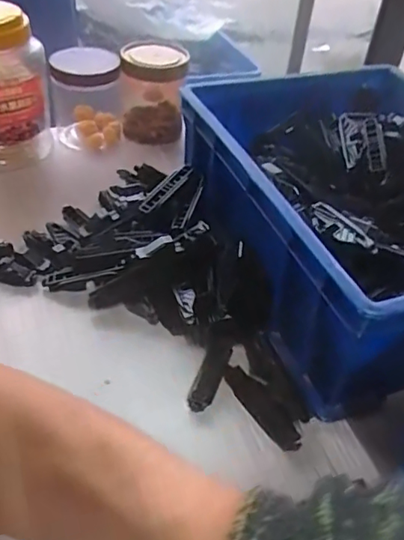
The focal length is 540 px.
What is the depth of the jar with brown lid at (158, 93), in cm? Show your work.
Opposite edges: (155, 40), (155, 144)
Actual size ≈ 13.3 cm
Size in pixels = 144 - 40 = 104 px
Depth = focal length · actual size / size in pixels = 540 · 13.3 / 104 = 69.1 cm
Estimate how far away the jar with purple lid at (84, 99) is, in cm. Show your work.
Opposite edges: (84, 46), (84, 150)
Actual size ≈ 13.0 cm
Size in pixels = 150 - 46 = 104 px
Depth = focal length · actual size / size in pixels = 540 · 13.0 / 104 = 67.5 cm
